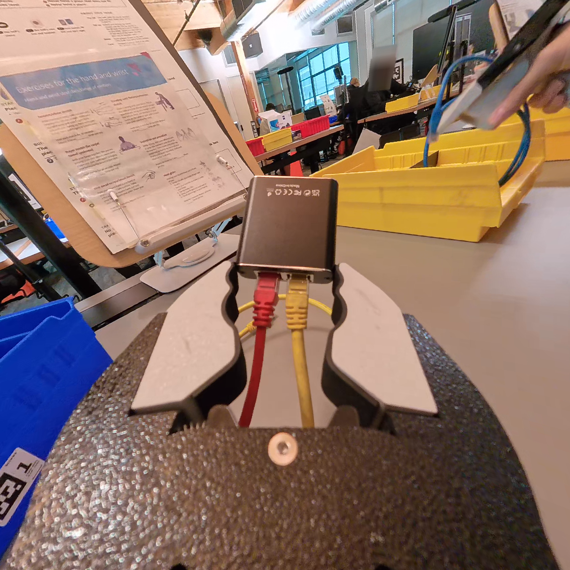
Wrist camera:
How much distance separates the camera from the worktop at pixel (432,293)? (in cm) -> around 26.7cm
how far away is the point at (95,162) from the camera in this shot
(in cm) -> around 35.1cm
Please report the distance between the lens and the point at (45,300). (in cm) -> around 247.7cm
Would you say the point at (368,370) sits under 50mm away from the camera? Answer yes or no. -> no
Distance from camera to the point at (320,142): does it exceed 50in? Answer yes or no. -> yes
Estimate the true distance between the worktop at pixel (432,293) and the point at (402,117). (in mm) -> around 3634mm
